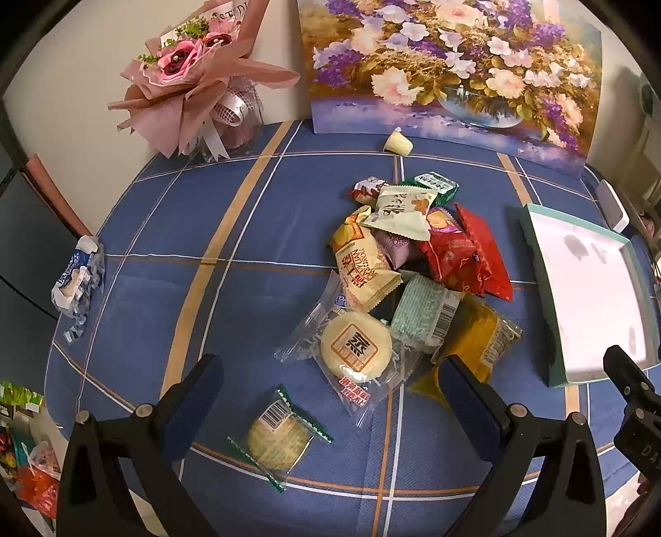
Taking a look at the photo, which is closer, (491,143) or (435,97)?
(435,97)

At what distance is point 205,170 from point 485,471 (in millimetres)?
600

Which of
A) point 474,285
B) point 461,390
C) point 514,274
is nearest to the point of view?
point 461,390

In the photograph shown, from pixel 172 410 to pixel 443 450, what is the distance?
8.08 inches

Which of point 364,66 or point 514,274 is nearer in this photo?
point 514,274

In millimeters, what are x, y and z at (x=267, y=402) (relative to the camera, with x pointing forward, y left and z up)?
(205, 56, -107)

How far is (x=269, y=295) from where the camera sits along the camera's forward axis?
0.260m

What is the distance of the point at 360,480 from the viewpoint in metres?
0.162

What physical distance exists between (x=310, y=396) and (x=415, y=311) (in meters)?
0.116

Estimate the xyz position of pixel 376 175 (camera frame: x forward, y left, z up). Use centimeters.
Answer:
(33.8, -6.8, 15.4)

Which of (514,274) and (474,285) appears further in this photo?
(514,274)

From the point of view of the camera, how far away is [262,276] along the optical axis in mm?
273

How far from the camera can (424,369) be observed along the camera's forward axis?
203mm

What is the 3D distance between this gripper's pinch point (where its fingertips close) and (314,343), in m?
0.066

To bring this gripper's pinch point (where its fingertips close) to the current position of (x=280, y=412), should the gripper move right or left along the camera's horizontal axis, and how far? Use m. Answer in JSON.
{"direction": "left", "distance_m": 0.039}

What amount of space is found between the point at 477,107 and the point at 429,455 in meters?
0.501

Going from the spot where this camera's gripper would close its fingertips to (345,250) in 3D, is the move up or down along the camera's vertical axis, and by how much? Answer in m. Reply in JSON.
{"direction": "up", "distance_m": 0.064}

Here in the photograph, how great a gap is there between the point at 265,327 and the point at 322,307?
75 mm

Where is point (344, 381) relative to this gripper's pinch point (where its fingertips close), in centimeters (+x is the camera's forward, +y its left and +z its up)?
(4.3, -1.1, -3.7)

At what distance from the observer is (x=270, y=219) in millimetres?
316

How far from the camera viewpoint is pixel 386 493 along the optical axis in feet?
0.499

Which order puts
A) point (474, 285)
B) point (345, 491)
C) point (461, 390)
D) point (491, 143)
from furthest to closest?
point (491, 143) > point (474, 285) > point (345, 491) > point (461, 390)

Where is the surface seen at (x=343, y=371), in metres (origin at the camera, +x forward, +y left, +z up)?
(0.173, -0.010, -0.063)

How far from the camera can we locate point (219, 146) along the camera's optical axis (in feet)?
1.168

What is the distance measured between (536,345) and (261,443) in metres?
0.278

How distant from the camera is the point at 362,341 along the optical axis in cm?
17.9

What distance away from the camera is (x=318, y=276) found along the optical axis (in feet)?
0.867
